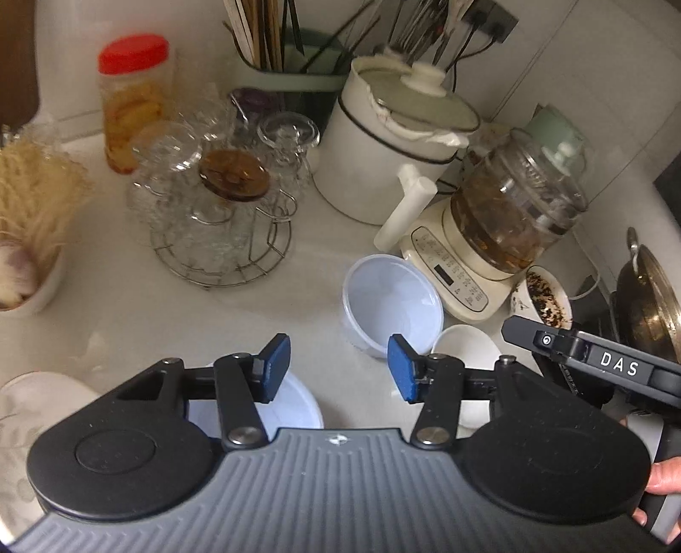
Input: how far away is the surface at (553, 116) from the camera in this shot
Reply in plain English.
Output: As far as I can tell, the surface at (553, 116) is 52.1cm from the camera.
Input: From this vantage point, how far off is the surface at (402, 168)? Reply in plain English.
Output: The depth of the surface at (402, 168) is 34.6cm.
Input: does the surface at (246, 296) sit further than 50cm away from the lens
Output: no
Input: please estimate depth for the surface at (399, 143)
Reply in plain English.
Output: In camera coordinates, the surface at (399, 143) has a depth of 32.4cm.
